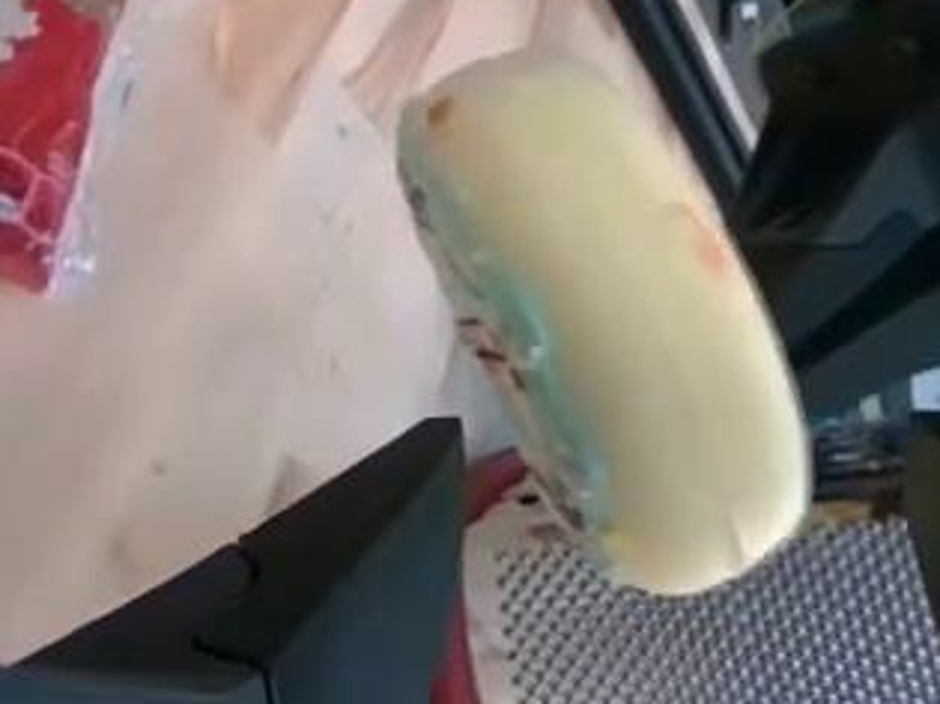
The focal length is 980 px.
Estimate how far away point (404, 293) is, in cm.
34.0
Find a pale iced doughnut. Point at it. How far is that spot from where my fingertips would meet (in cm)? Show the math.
Where the fingertips would meet: at (712, 467), depth ≈ 10.9 cm
Pale iced doughnut: at (610, 311), depth ≈ 10.5 cm
Forward = object depth - fingertip depth = 10.5 - 10.9 = -0.4 cm
Right of the fingertips ≈ -1.1 cm
Down from the fingertips ≈ -1.7 cm
Total distance = √(forward² + right² + down²) = √((-0.4)² + (-1.1)² + (-1.7)²) = 2.1 cm
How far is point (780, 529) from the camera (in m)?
0.118
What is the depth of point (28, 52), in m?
0.206
